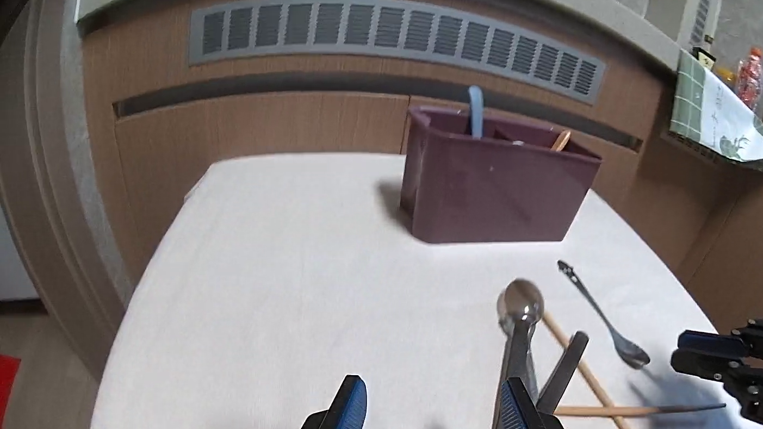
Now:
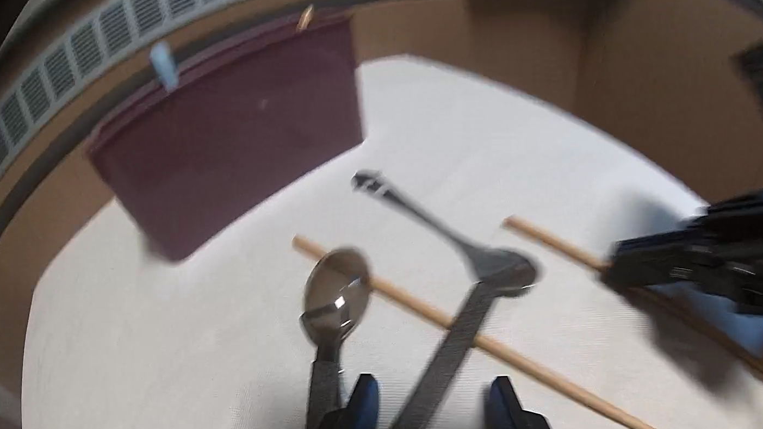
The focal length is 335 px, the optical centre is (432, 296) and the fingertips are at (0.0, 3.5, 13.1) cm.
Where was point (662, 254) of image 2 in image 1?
[710, 360]
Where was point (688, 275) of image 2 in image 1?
[720, 378]
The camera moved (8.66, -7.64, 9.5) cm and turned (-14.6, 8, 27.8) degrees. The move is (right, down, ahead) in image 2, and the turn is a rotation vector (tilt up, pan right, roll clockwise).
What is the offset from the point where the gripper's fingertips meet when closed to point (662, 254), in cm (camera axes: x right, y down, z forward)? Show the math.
Same point in image 1: (710, 360)
Lens distortion: too large to triangulate
Estimated depth ≈ 12.6 cm
Right of the camera ≈ 10.5 cm
Down from the camera ≈ -1.9 cm
Offset = (right, down, depth) - fingertips = (10.5, -1.9, 12.6) - (0.0, 3.5, 13.1) = (10.5, -5.4, -0.5) cm
Between the fingers? no
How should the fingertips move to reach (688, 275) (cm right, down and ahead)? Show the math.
Same point in image 1: (720, 378)
Lens distortion: too large to triangulate
Estimated depth ≈ 11.6 cm
Right of the camera ≈ 11.3 cm
Down from the camera ≈ -0.9 cm
Offset = (right, down, depth) - fingertips = (11.3, -0.9, 11.6) - (0.0, 3.5, 13.1) = (11.3, -4.4, -1.5) cm
Between the fingers? no
